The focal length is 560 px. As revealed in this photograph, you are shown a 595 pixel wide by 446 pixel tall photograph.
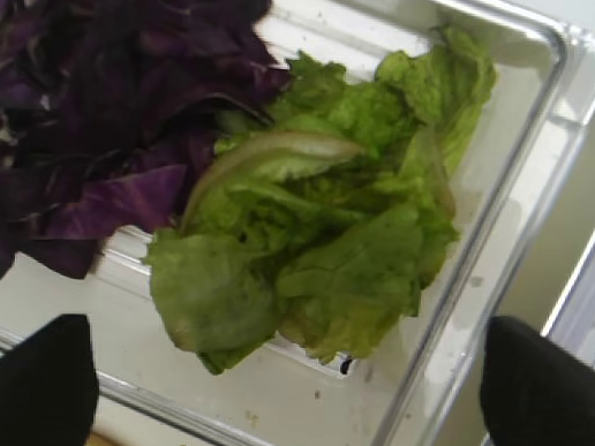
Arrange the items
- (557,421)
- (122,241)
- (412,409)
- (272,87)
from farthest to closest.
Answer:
(122,241) > (272,87) > (412,409) > (557,421)

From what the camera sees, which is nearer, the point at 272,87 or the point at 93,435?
the point at 272,87

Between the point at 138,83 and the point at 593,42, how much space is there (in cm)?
11.8

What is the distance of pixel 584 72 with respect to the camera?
13.3 centimetres

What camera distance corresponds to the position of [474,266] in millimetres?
142

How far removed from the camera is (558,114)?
0.441ft

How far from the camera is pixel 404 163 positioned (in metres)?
0.154

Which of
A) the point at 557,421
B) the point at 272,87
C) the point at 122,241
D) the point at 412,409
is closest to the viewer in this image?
the point at 557,421

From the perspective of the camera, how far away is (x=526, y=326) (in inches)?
4.44

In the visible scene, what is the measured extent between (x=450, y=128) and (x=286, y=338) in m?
0.085

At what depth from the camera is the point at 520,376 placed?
103 millimetres

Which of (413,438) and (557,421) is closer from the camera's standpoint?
(557,421)

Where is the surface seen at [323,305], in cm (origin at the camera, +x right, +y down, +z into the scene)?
(0.8, 2.5, 17.2)

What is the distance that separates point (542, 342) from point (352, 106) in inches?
3.34

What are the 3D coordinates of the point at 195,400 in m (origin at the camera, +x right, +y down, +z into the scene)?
(-0.039, 0.067, 0.216)

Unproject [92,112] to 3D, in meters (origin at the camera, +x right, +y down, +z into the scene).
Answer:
(-0.060, -0.032, 0.163)

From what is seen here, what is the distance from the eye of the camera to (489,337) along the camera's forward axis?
11.6 centimetres

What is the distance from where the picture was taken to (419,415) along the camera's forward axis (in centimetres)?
15.3

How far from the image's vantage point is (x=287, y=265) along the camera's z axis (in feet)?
0.544

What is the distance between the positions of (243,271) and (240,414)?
76 mm

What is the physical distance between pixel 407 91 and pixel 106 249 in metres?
0.120

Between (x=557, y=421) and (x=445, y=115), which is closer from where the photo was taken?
(x=557, y=421)
